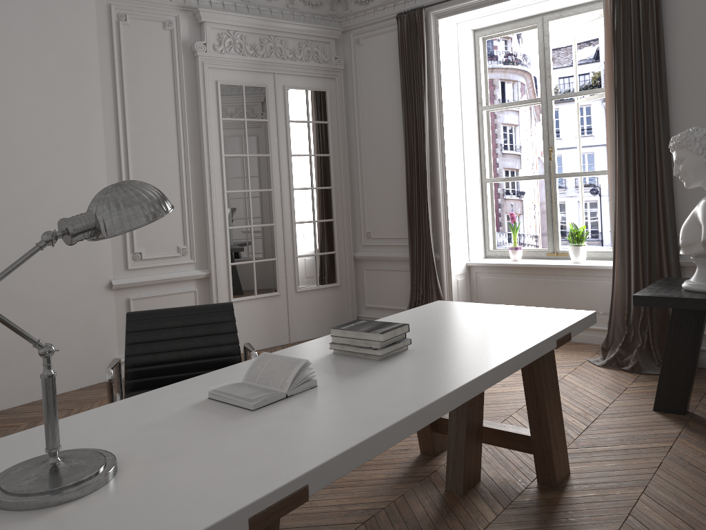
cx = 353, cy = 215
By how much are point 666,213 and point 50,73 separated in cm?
475

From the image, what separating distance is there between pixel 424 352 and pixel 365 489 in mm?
913

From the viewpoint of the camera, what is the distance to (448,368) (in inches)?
85.2

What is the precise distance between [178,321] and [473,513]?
60.2 inches

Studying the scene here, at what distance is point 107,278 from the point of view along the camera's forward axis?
5.02 metres

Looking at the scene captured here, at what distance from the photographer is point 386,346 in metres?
2.34

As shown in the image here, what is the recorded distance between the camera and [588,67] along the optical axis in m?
8.28

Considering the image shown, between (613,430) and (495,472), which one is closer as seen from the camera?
(495,472)

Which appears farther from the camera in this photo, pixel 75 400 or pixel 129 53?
pixel 129 53

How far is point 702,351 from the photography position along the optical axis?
4.45 meters

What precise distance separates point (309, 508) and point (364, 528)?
0.31 meters

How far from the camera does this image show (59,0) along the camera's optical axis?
4.77m

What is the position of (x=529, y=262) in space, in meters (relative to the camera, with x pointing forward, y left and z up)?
(5.68, -1.64, -0.44)

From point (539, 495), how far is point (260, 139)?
404 cm

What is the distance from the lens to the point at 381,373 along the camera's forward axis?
2.15 meters

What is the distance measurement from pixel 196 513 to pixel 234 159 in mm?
4622

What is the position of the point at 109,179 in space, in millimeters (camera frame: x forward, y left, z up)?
(5054, 2015, 302)

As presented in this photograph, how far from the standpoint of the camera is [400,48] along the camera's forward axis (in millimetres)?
5854

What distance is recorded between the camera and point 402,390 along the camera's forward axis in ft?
6.35

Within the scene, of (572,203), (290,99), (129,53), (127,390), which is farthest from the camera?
(572,203)

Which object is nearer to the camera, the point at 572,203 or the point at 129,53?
the point at 129,53

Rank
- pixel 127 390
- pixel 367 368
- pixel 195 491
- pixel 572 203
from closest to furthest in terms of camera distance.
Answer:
pixel 195 491
pixel 367 368
pixel 127 390
pixel 572 203

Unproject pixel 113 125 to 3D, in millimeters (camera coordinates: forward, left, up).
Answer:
(5075, 1995, 745)
